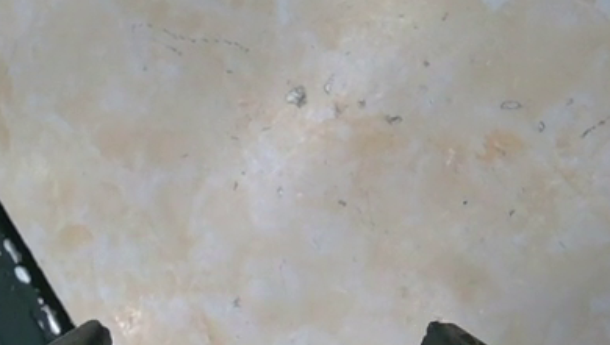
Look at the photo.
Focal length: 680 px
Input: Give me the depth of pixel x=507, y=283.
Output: 23.3 centimetres.
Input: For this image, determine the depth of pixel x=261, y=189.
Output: 28.4 centimetres.
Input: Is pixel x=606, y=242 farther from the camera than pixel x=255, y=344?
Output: Nope.
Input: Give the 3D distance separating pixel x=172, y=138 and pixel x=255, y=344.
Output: 10.0 centimetres.
